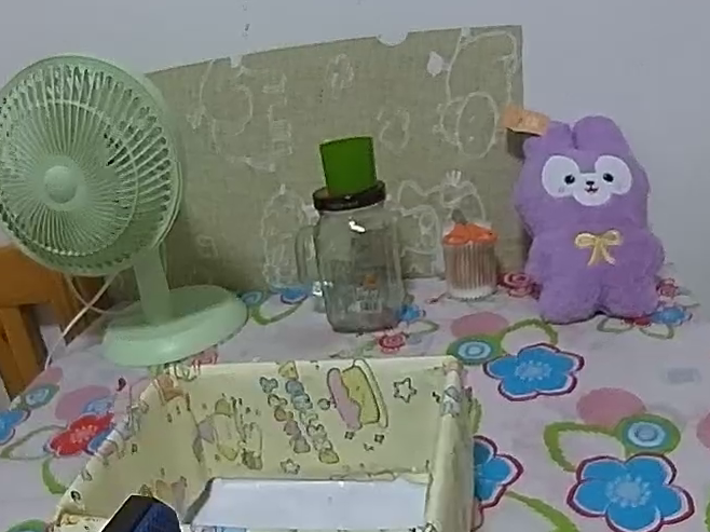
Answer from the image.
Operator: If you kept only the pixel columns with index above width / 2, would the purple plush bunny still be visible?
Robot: Yes.
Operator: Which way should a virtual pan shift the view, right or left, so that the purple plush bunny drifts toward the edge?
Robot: Left.
